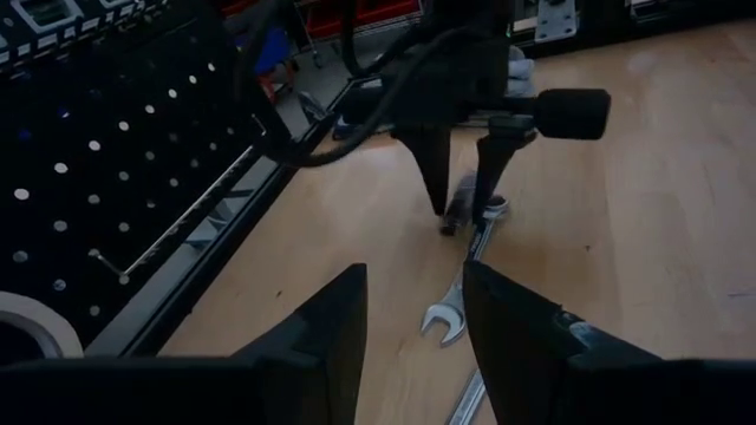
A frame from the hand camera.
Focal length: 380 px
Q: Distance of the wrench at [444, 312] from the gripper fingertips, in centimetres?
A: 16.5 centimetres.
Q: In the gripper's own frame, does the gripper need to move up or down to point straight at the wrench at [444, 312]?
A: Down.
